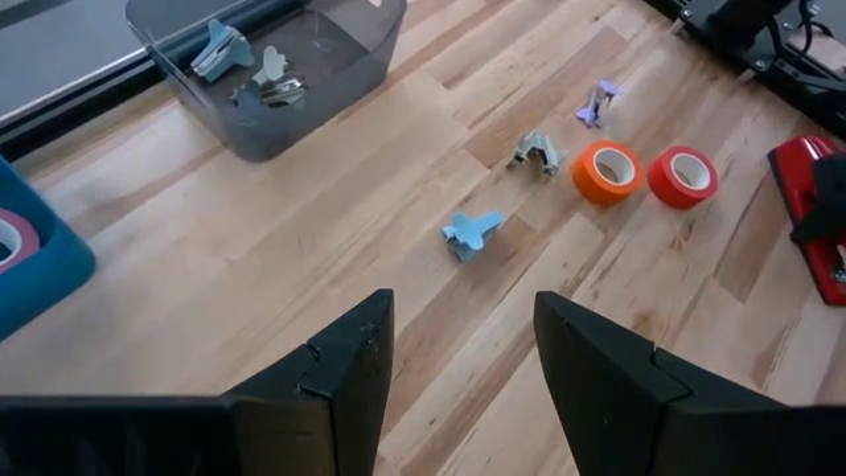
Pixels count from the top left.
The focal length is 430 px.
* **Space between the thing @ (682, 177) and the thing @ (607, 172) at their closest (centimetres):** 2.4 cm
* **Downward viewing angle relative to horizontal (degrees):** 64°
